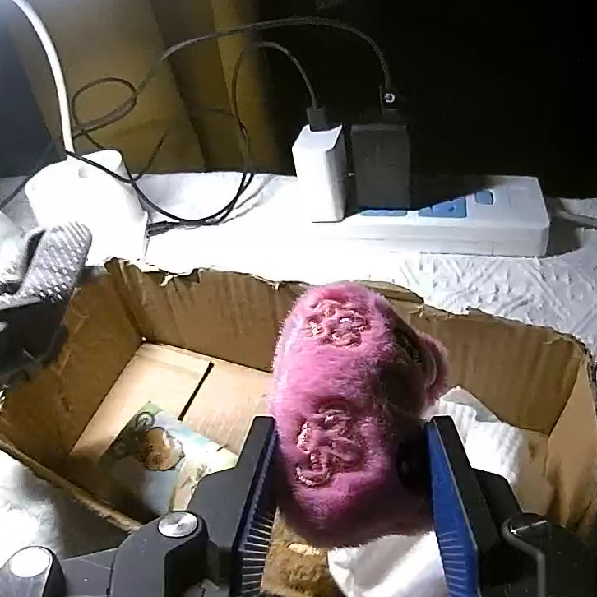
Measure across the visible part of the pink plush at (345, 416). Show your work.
Actual size ≈ 3.6 cm
Endpoints: (268, 406), (421, 426)
Size in the image = sqrt((421 - 268)^2 + (426 - 406)^2) = 154 px
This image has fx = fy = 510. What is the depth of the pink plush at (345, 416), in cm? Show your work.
Depth = focal length * actual size / size in the image = 510 * 3.6 / 154 = 11.9 cm
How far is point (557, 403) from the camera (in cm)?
22.3
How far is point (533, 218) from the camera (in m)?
0.340
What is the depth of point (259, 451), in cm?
10.1
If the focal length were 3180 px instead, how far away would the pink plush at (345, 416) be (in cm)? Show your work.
Depth = focal length * actual size / size in the image = 3180 * 3.6 / 154 = 74.3 cm
